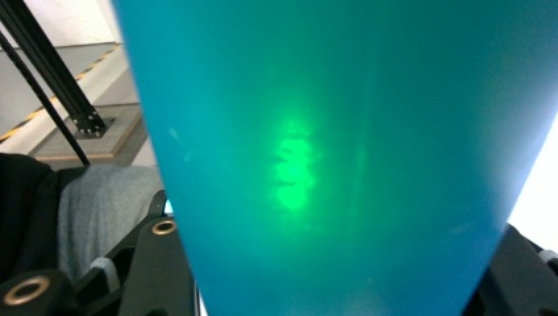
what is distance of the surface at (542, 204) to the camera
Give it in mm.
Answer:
195
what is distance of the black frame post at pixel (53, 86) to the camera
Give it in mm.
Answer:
1275
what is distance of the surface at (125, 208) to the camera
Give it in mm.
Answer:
325
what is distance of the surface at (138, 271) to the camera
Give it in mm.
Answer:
64
